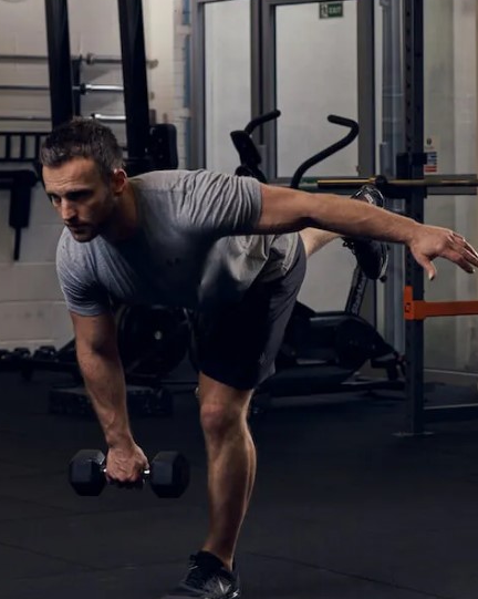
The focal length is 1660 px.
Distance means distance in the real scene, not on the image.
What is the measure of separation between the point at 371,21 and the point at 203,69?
151 centimetres

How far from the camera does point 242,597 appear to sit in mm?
3827

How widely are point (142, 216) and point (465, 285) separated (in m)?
4.65

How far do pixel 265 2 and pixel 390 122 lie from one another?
1.13 m

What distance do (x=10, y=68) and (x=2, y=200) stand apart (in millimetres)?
737

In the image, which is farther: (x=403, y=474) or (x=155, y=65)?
(x=155, y=65)

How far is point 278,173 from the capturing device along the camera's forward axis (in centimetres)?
897

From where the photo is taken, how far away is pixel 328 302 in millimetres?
8824

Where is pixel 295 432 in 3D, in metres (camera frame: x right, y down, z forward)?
(0.23, 0.53, 6.60)

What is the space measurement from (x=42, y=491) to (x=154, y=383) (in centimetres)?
201

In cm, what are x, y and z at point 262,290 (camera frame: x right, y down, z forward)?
(5, -2, 376)

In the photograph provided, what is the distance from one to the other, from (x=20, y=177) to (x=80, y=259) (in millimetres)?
5594

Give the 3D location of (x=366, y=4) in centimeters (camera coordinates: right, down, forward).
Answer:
(64, -147, 824)

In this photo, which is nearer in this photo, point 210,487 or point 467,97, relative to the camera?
point 210,487

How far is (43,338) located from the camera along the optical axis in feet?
30.6

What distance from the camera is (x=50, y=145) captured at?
3347 millimetres

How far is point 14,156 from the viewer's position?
9.13 meters

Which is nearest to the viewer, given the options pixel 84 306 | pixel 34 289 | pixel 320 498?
pixel 84 306

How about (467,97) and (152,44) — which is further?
(152,44)

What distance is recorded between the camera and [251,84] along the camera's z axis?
9048 mm

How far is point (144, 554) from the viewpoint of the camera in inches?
171

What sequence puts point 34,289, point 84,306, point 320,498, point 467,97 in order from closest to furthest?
point 84,306 < point 320,498 < point 467,97 < point 34,289

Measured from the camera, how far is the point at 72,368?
7.70m
